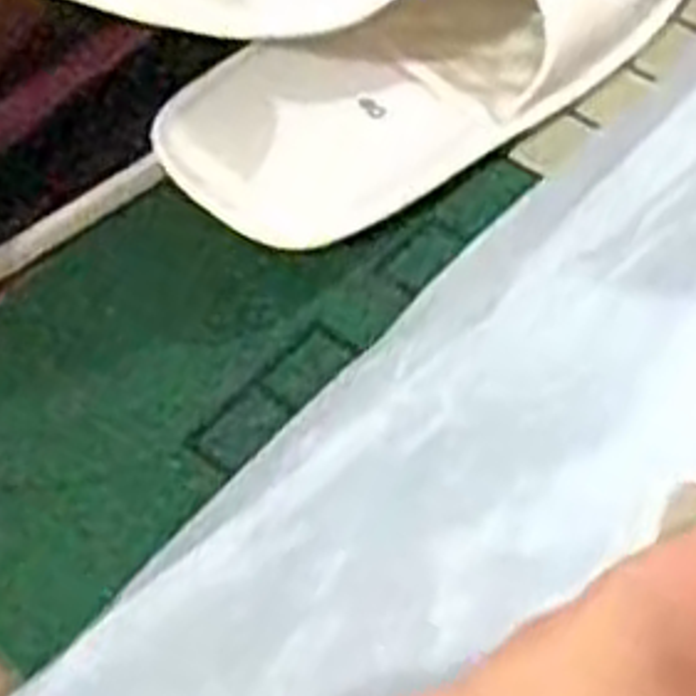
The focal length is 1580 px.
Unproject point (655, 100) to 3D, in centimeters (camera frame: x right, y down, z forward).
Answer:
(10.3, -8.3, 53.5)

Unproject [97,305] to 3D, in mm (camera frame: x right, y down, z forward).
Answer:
(-79, -13, 494)

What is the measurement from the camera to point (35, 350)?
48.6 centimetres

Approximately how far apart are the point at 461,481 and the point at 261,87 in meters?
0.14

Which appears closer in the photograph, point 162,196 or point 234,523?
point 234,523

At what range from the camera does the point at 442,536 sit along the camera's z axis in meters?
0.45

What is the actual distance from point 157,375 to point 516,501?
0.371ft

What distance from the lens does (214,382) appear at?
47.9 centimetres

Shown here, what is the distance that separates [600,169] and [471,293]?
0.222ft

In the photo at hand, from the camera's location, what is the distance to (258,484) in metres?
0.44

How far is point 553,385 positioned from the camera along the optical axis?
473 millimetres

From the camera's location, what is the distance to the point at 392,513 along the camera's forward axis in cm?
44.5

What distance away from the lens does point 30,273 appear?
49.7cm

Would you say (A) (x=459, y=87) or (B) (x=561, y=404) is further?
(A) (x=459, y=87)

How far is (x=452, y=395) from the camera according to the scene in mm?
465

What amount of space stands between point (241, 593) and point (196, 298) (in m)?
0.11

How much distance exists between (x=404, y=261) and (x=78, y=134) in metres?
0.11

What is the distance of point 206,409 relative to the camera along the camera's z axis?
0.47 m

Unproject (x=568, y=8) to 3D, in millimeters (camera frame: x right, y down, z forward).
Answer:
(72, -111, 519)

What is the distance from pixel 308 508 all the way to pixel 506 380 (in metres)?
0.07
